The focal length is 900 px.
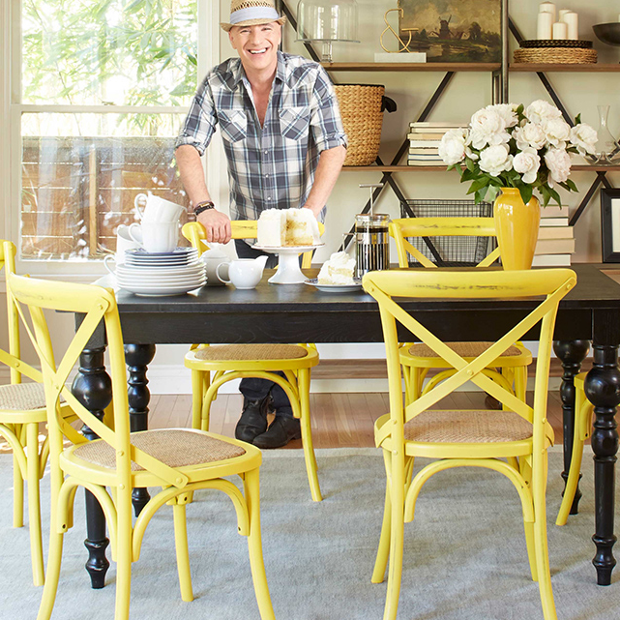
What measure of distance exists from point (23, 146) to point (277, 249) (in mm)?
2440

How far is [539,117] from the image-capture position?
2.36 m

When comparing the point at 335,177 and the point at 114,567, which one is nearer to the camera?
the point at 114,567

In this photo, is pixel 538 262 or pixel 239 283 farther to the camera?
pixel 538 262

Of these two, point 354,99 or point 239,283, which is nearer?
point 239,283

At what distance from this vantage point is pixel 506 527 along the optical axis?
272cm

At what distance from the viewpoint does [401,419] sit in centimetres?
202

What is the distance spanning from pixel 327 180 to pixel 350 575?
1.56 metres

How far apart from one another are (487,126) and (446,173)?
2073 mm

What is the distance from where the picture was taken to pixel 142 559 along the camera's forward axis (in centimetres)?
251

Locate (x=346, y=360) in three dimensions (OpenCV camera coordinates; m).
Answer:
(0.18, 0.25, 4.46)

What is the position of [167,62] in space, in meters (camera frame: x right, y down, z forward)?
(-0.69, -1.21, 4.38)

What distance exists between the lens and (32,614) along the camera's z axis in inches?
86.0

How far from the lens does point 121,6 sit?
171 inches

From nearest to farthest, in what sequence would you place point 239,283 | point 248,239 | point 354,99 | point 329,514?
point 239,283, point 329,514, point 248,239, point 354,99

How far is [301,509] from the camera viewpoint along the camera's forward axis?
113 inches

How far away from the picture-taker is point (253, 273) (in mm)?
2384

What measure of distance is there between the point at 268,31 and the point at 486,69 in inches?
49.1

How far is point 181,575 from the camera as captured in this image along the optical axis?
7.38 ft

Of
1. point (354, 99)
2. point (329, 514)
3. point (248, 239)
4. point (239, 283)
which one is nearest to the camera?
point (239, 283)

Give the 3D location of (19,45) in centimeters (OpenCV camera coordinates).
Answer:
(-140, -128, 432)

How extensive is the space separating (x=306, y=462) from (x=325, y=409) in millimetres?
1174

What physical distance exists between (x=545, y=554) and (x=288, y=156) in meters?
2.03
